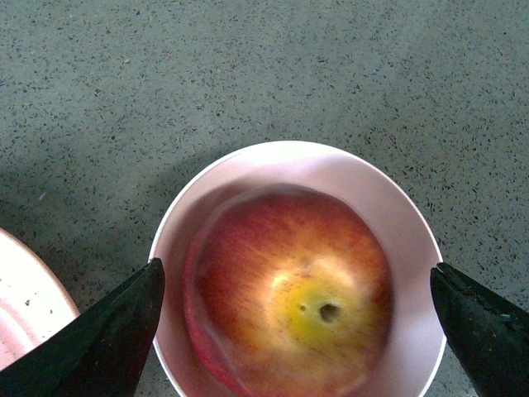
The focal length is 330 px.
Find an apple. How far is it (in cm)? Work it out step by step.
Location: (289, 298)
Opposite edges: (183, 290), (391, 290)
Span in pixels = 391 − 183 = 208 px
Actual span ≈ 6.9 cm
Distance from the camera = focal length × actual span / span in pixels = 330 × 6.9 / 208 = 10.9 cm
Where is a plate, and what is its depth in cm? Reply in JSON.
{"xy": [37, 308], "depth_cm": 13.4}
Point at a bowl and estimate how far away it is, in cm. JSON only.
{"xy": [329, 169], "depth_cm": 13.5}
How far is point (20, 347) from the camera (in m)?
0.133
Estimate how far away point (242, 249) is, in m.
0.114
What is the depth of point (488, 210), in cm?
19.3
